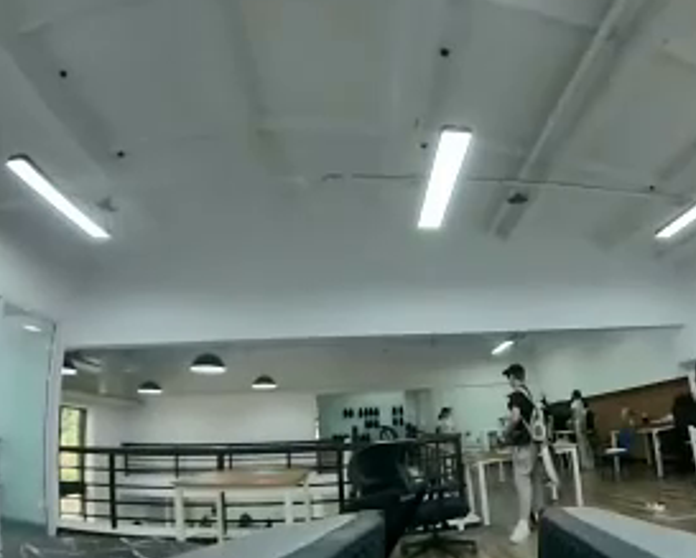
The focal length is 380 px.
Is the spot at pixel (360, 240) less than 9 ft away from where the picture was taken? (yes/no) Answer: no
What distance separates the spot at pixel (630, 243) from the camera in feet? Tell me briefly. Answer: Its depth is about 13.9 ft.
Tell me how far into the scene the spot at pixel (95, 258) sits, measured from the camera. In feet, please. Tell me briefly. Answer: 15.2 ft.
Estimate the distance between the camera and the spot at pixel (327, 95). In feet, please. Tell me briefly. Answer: Roughly 10.3 ft from the viewpoint.
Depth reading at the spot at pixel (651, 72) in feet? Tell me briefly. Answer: Looks like 7.2 ft.
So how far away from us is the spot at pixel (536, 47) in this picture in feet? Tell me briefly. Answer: I'd say 7.8 ft.
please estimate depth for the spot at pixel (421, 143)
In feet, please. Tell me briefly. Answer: 11.3 ft or so.
